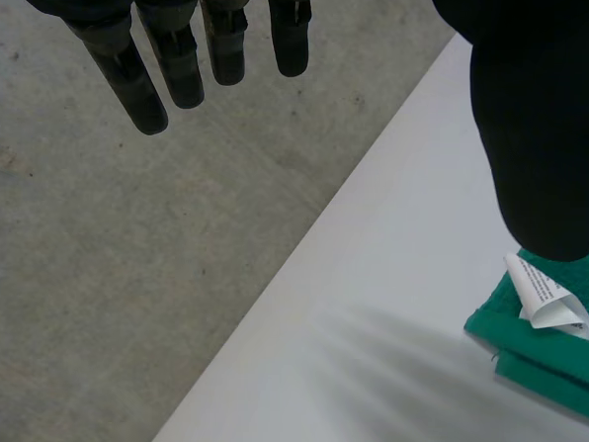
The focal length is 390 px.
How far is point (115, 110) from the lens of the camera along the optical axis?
1.894 ft

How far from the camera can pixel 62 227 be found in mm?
554

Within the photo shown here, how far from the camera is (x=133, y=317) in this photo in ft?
1.938

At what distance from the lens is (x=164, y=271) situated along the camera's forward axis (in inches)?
23.87

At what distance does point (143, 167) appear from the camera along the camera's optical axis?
59.3 centimetres

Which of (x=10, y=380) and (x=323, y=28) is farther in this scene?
(x=323, y=28)

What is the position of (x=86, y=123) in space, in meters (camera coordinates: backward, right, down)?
(-0.563, -0.301, -0.142)

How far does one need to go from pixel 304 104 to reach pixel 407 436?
1.838ft

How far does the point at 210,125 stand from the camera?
0.630 meters

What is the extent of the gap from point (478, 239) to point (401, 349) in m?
0.118

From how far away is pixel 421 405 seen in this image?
0.906 feet

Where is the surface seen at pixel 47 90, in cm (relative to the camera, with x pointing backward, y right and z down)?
(-54.5, -34.5, -18.3)

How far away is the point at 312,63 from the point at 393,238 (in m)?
0.401

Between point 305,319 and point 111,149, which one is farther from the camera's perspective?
point 111,149

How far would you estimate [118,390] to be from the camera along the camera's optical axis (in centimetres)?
58.4

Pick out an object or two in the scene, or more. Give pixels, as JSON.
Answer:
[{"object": "tag", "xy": [544, 296]}]

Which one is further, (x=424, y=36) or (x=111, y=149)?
(x=424, y=36)

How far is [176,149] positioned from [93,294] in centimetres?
24.8
